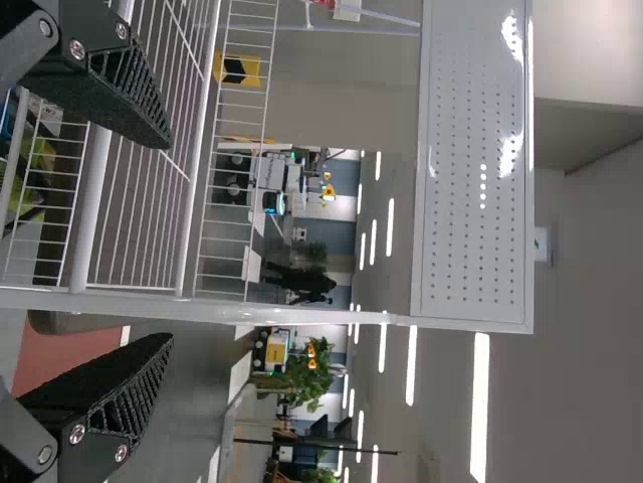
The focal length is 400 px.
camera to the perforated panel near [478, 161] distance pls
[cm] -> Around 62.8 centimetres
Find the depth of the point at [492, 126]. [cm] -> Around 64.0 centimetres
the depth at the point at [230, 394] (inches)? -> Around 242.0 inches
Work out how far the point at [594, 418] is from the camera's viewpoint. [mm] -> Around 2148 millimetres
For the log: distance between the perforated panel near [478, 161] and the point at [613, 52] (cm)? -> Around 170.7 centimetres
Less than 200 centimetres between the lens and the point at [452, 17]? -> Yes
